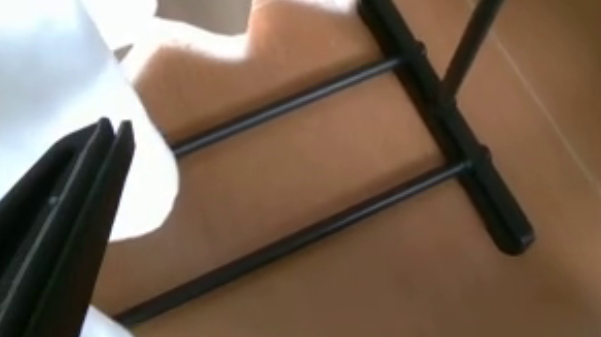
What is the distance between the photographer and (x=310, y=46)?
0.911 m

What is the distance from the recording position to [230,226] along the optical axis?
0.810 meters

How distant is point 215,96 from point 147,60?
0.104 m

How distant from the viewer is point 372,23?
0.908 metres

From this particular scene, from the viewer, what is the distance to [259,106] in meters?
0.874

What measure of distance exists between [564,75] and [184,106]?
50.6cm

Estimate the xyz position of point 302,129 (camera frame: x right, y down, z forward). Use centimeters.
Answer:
(0.4, -5.1, 86.0)

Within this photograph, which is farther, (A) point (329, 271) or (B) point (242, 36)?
(B) point (242, 36)

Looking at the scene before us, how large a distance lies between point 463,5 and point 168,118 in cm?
43.6

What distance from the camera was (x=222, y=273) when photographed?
0.766m

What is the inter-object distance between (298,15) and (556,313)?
50.6 cm

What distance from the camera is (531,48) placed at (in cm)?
91.2

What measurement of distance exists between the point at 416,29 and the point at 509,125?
18.2 cm

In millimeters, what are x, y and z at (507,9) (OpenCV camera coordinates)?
(290, -224, 936)

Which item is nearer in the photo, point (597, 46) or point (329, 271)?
point (329, 271)

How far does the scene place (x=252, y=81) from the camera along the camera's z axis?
2.913 ft

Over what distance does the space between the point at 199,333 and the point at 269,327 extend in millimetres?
79

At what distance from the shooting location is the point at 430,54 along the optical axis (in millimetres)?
906

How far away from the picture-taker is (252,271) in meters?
0.788

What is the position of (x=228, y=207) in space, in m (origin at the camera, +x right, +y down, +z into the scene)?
(-0.086, 0.046, 0.819)
